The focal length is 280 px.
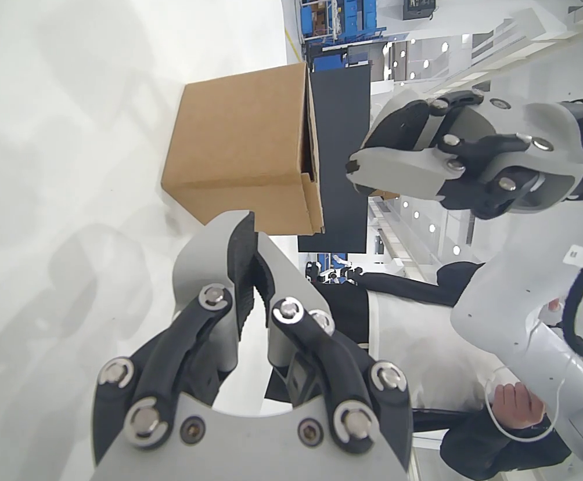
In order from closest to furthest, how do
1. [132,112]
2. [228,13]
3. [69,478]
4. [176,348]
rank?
1. [176,348]
2. [69,478]
3. [132,112]
4. [228,13]

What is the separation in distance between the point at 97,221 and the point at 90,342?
51 mm

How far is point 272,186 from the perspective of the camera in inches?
5.70

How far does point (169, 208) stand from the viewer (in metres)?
0.16

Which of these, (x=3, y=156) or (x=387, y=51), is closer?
(x=3, y=156)

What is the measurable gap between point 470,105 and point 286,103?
10.7 cm

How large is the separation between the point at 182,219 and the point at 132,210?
0.05m

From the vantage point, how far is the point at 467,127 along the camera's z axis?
17.0 cm

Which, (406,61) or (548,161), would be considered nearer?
(548,161)

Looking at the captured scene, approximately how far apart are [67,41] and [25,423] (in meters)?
0.14

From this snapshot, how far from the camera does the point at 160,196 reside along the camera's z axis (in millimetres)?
152

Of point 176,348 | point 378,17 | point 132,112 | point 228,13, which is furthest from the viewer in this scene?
point 378,17

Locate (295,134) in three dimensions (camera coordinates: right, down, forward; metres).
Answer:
(0.002, -0.055, 0.146)

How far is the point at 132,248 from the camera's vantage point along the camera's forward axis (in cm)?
12.9

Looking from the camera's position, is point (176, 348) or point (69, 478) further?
point (69, 478)

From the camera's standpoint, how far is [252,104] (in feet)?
0.52

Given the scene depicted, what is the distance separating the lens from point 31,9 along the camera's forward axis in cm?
7.7

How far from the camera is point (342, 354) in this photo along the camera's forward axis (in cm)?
7.5

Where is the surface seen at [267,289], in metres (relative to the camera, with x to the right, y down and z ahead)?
(-0.009, 0.018, 0.100)

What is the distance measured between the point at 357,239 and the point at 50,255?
3.983ft

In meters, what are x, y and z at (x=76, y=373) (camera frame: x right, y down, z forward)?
(-0.084, 0.053, 0.097)

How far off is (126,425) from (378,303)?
76.5 cm

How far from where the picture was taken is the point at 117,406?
0.185ft
